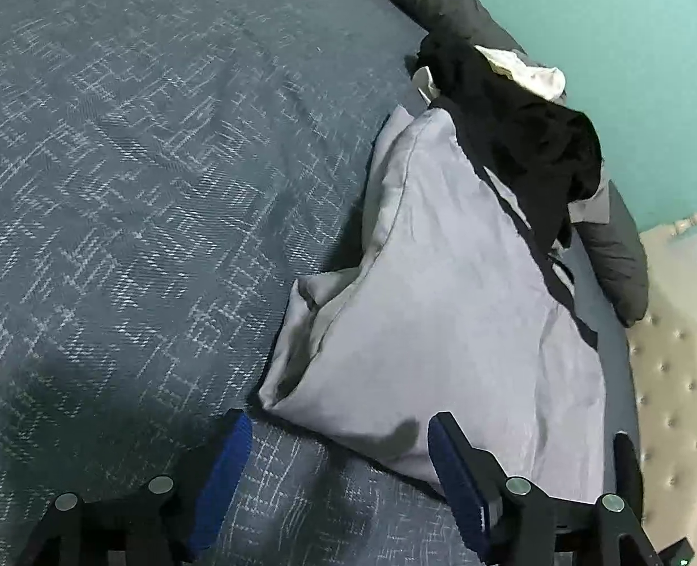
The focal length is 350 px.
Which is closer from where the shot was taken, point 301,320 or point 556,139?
point 301,320

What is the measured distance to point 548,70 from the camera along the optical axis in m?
0.510

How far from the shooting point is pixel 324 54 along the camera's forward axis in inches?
10.09

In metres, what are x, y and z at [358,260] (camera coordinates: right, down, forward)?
(0.006, -0.013, 0.192)

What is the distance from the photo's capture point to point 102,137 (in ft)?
0.364

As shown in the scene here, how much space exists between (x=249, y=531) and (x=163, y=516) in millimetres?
67

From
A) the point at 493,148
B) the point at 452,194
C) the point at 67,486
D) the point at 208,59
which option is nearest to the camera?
the point at 67,486

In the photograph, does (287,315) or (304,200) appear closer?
(287,315)

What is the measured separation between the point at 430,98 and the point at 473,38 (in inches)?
15.88

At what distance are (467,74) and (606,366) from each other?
766mm

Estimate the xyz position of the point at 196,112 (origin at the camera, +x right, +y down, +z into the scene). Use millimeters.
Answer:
(-75, -88, 148)

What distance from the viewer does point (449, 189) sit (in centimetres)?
22.4

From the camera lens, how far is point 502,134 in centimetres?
41.8

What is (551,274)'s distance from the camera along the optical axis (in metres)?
0.379

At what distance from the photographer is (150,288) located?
11.3 cm

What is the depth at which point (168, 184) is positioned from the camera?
0.129 meters

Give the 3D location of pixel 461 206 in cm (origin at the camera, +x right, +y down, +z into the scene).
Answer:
(7.8, -5.4, 22.8)

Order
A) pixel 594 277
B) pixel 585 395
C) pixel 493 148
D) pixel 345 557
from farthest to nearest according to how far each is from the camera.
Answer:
1. pixel 594 277
2. pixel 493 148
3. pixel 585 395
4. pixel 345 557

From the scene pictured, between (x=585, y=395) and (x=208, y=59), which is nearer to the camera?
(x=208, y=59)

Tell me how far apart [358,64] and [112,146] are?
0.256 metres

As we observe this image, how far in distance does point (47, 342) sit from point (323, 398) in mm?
100

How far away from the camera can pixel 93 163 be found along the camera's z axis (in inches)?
4.18

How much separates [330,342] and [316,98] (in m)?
0.181
